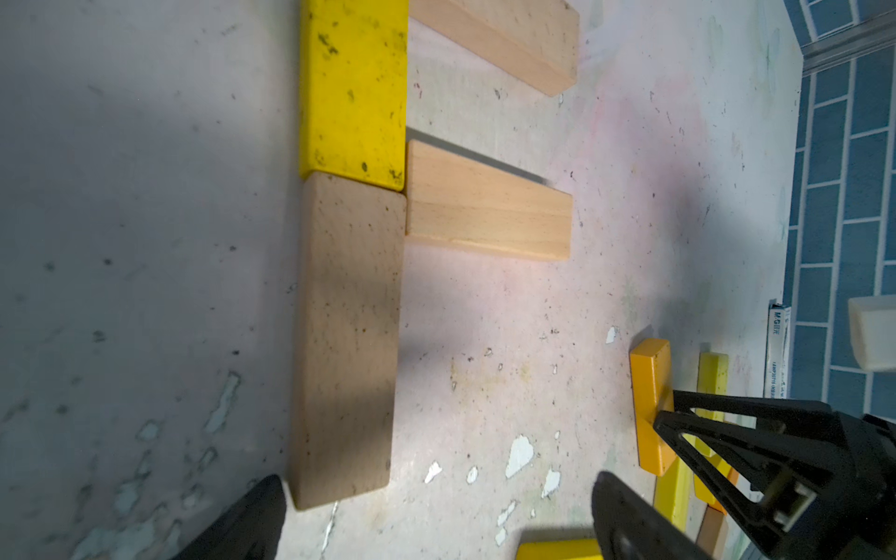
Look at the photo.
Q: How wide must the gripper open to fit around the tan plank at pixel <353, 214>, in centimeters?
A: 3.0 centimeters.
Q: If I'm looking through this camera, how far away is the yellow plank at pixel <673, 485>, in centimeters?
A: 24.6 centimeters.
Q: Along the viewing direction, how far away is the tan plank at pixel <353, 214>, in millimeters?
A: 92 millimeters.
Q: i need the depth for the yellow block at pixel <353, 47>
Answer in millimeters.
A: 89 millimeters.
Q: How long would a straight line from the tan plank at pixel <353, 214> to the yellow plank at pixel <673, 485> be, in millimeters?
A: 305 millimeters.
